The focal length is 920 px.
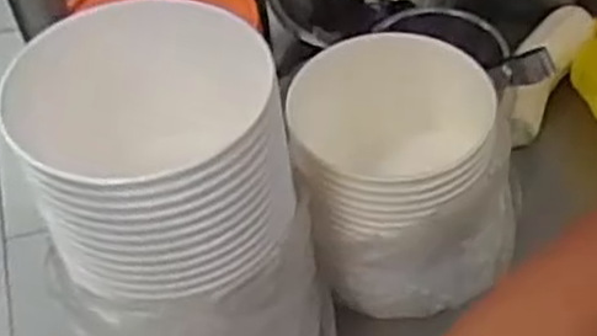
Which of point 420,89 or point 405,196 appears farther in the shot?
point 420,89

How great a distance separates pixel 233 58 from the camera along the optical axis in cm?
56.8

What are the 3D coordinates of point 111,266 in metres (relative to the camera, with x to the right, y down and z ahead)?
(-0.101, 0.054, 0.534)

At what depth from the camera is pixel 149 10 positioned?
0.544 m

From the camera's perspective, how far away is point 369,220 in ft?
1.945

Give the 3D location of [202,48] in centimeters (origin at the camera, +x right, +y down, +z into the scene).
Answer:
(-5.6, -7.1, 56.4)

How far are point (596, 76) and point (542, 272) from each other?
1.351 ft

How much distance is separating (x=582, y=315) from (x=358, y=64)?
0.996 ft

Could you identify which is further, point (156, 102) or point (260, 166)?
point (156, 102)

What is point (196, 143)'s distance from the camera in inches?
24.99

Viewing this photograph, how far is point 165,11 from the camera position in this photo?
54.3 cm

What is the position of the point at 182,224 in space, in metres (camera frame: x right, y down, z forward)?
(-0.063, 0.031, 0.532)

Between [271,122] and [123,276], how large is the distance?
11.7cm

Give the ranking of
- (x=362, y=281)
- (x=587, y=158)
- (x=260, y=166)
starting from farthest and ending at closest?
(x=587, y=158) > (x=362, y=281) > (x=260, y=166)

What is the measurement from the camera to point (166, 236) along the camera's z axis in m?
0.531

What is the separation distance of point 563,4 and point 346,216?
39.9 cm

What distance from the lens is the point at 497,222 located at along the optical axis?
0.653 metres

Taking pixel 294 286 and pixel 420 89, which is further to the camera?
pixel 420 89

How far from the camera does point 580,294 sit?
39.6 cm

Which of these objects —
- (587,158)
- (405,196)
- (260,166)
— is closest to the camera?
(260,166)

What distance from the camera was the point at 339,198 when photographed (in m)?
0.591

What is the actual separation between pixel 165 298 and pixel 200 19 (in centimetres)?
15.9
